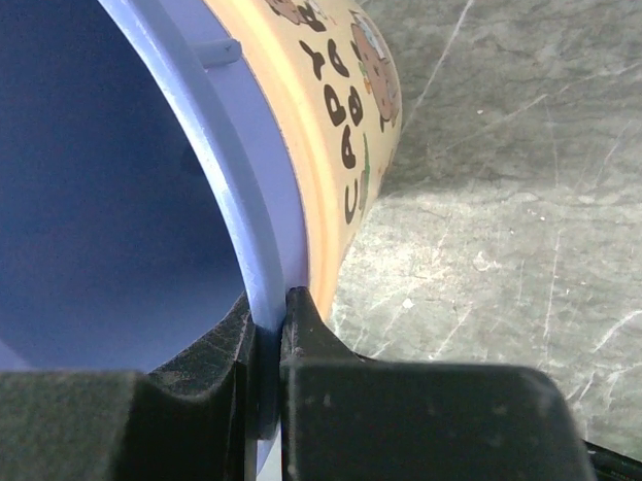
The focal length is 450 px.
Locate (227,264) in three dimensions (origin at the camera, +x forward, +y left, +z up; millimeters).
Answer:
(233, 50, -12)

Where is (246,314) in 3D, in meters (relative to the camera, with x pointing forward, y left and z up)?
(0.111, 0.019, -0.019)

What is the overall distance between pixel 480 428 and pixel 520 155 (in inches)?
14.12

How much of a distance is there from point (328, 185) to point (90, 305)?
0.172 meters

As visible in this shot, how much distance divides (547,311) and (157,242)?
303mm

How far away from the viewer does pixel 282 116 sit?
12.3cm

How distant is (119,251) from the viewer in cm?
24.6

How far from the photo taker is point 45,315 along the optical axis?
9.36 inches

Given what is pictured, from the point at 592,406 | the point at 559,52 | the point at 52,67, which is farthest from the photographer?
the point at 592,406

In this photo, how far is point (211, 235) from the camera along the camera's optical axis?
24.3cm

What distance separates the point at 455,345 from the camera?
415 millimetres

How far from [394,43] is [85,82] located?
26.1 centimetres

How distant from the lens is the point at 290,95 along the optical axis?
4.92 inches

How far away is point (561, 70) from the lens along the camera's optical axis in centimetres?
32.5

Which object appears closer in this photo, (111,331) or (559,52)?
(111,331)

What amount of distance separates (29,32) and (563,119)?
33.6 cm

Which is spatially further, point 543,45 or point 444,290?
point 444,290

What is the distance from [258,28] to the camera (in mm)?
119

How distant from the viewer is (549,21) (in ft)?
1.056

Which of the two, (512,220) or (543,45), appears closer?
(543,45)

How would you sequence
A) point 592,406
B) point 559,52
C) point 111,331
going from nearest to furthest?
point 111,331 < point 559,52 < point 592,406

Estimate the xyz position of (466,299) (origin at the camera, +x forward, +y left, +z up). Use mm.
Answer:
(400, -127, -52)

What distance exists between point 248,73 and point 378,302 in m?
0.358
